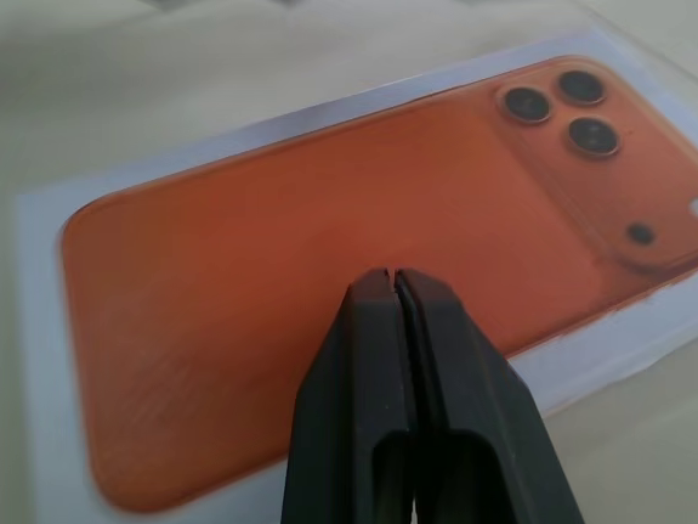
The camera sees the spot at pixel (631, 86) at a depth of 18.5 centimeters.
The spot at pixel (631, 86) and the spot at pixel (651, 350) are 12.0 centimeters apart.
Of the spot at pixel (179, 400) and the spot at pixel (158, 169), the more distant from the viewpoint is the spot at pixel (158, 169).
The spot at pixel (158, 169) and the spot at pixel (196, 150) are 1.3 centimeters apart.
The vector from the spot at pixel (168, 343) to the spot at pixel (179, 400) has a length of 1.3 centimeters.
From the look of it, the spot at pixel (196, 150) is 14.9 centimeters from the camera.
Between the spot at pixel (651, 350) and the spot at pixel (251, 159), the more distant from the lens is the spot at pixel (251, 159).
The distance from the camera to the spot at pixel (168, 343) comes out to 10.1 centimeters.
